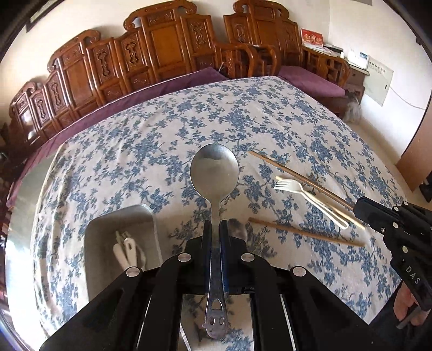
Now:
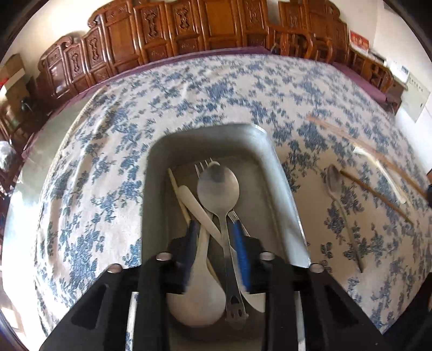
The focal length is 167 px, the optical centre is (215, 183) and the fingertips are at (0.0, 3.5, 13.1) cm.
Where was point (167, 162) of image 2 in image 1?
[100, 236]
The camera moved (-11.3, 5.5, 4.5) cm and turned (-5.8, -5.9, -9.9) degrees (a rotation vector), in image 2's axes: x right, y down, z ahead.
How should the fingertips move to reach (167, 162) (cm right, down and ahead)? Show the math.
In image 1: (100, 236)
Lens distortion: too large to triangulate
Depth ~ 18.6 cm
Right of the camera ~ -5.6 cm
Down from the camera ~ -2.4 cm
From the fingertips = (right, down, depth) - fingertips = (-5.6, -2.4, 18.6) - (0.0, 3.5, 13.1) = (-5.6, -5.9, 5.5) cm
Between the fingers? no
